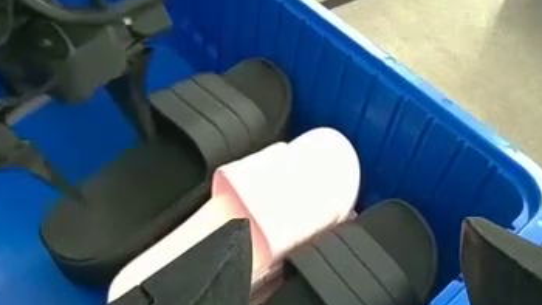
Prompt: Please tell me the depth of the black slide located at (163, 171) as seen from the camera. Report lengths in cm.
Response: 46.7cm

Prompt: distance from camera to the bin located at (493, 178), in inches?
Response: 15.1in

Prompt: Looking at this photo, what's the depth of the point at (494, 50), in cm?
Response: 244.1cm

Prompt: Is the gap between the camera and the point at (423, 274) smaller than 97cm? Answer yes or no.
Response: yes

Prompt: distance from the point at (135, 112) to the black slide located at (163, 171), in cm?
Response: 6.1cm

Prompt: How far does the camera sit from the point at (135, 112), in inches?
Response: 17.2in

